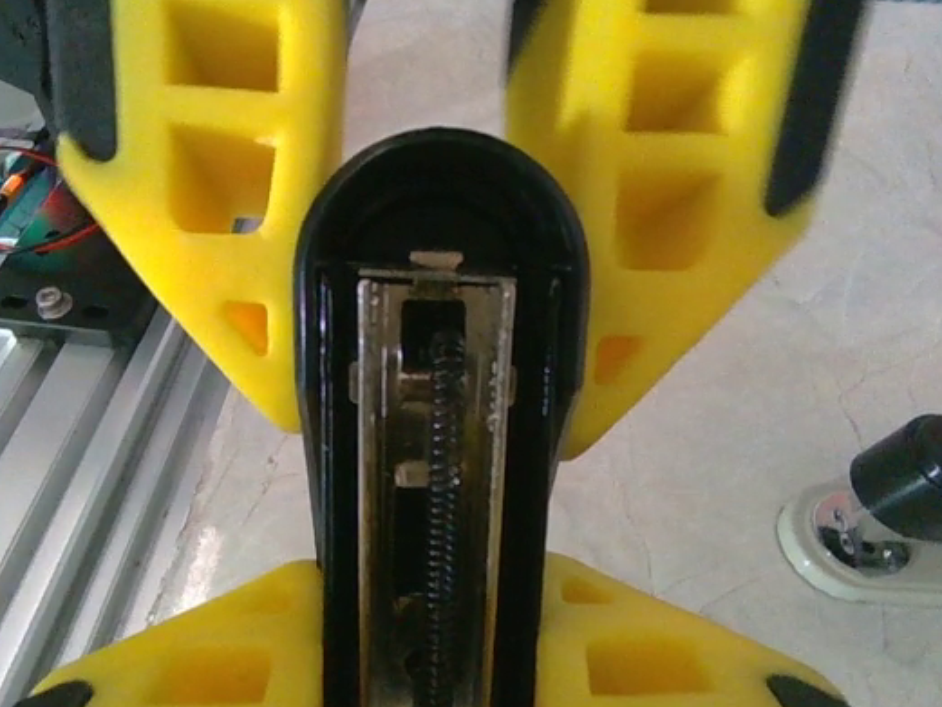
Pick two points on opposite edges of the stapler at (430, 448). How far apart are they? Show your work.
True span ≈ 2.4 cm
Edge pixels: (304, 448), (557, 448)
Span in the image = 557 − 304 = 253 px
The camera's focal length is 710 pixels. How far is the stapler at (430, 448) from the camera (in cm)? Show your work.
Distance from the camera = focal length × true span ÷ span in the image = 710 × 2.4 ÷ 253 = 6.7 cm
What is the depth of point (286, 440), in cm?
25.4
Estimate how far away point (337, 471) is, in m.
0.068
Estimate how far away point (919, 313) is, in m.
0.289
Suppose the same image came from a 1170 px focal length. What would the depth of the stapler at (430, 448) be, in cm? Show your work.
Distance from the camera = focal length × true span ÷ span in the image = 1170 × 2.4 ÷ 253 = 11.1 cm
